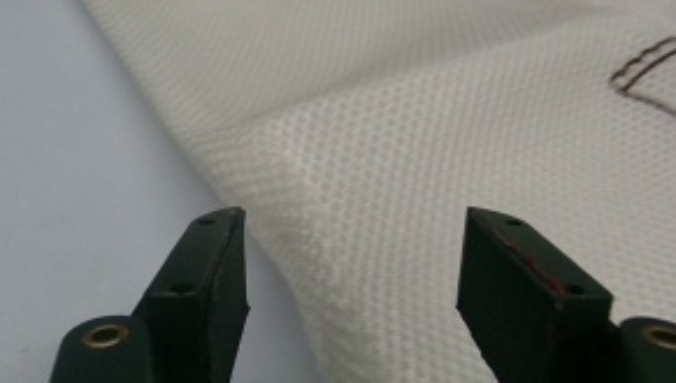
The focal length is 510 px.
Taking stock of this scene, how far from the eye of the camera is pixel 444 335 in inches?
5.64

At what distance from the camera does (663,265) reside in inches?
6.90

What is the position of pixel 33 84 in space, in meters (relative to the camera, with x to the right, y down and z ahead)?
(-0.134, -0.047, 0.216)

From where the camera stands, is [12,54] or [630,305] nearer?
[630,305]

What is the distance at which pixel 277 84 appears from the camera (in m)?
0.22

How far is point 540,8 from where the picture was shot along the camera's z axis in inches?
10.24

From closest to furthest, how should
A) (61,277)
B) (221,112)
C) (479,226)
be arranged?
(479,226), (61,277), (221,112)

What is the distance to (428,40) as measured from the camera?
243mm

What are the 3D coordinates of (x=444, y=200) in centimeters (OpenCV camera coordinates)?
(3.7, 0.3, 18.0)

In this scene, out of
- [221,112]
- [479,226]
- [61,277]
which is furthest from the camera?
[221,112]

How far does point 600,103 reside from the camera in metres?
0.22

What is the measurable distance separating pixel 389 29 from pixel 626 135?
0.372 ft

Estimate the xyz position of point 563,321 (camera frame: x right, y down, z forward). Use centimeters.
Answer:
(3.2, 1.9, 7.2)

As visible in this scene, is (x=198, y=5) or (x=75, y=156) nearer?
(x=75, y=156)

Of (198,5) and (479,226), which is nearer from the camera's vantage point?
(479,226)

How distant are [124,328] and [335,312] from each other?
87 millimetres

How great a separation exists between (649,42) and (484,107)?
0.10 metres

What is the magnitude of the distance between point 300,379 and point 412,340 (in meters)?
0.04

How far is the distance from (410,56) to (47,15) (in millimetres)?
179

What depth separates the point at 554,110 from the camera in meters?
0.21

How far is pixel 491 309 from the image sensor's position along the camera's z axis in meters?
0.09

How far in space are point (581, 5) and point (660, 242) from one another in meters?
0.13

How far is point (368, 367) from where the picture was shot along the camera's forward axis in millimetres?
132
